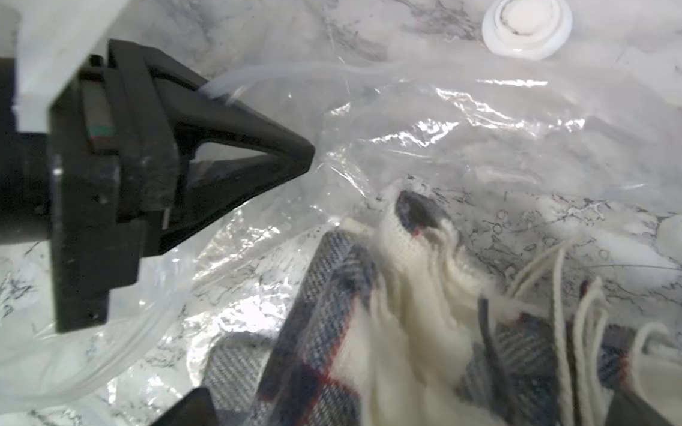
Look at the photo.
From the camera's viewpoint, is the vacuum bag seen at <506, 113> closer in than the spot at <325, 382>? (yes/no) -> No
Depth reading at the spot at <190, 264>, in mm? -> 264
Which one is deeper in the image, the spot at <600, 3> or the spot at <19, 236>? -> spot at <600, 3>
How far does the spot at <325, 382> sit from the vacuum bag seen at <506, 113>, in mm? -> 188
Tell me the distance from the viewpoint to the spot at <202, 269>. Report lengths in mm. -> 262
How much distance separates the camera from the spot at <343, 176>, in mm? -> 258
